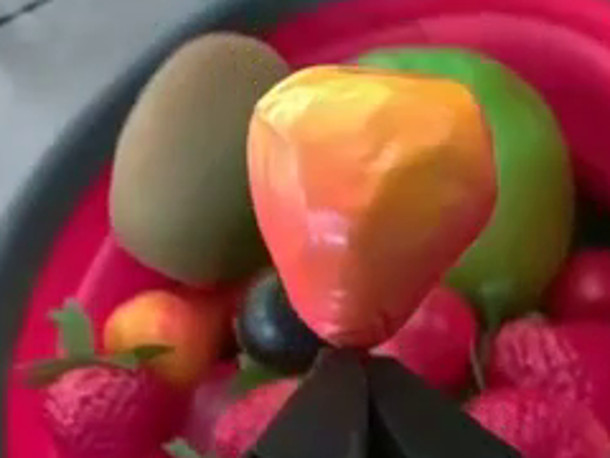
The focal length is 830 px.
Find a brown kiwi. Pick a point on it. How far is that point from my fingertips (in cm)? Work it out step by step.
Where the fingertips would meet: pixel (360, 388), depth ≈ 11.0 cm
Brown kiwi: pixel (179, 197), depth ≈ 21.7 cm
Forward = object depth - fingertip depth = 21.7 - 11.0 = 10.7 cm
Right of the fingertips ≈ -3.8 cm
Down from the fingertips ≈ -3.1 cm
Total distance = √(forward² + right² + down²) = √(10.7² + (-3.8)² + (-3.1)²) = 11.8 cm
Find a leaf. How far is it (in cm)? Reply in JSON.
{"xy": [77, 334], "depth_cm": 20.9}
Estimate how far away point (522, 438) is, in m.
0.142
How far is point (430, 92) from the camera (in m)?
0.105
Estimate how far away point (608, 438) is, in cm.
14.2
